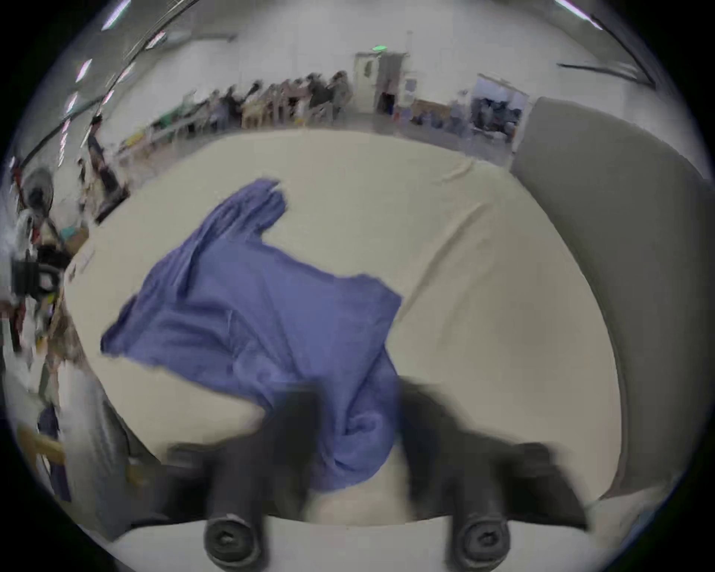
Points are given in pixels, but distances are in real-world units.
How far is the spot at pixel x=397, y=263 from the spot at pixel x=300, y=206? 274 mm.
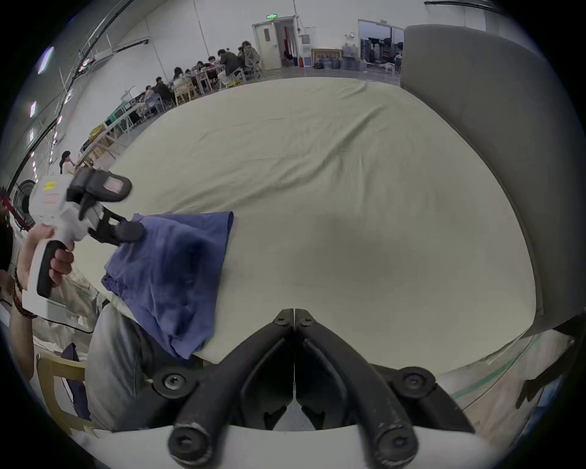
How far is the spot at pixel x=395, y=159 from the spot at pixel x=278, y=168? 254 mm.
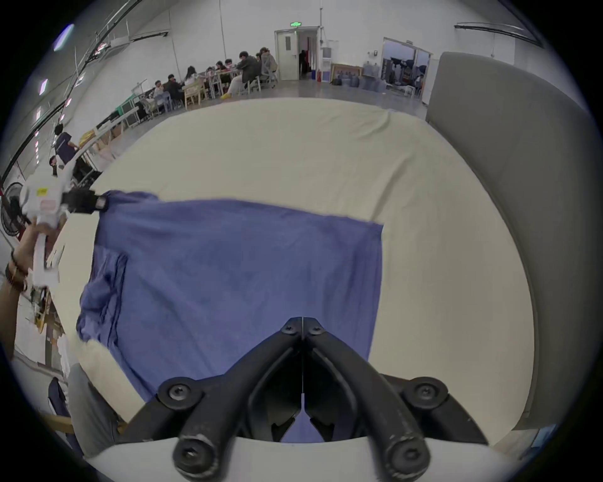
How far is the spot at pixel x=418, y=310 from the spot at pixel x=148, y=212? 576 mm.
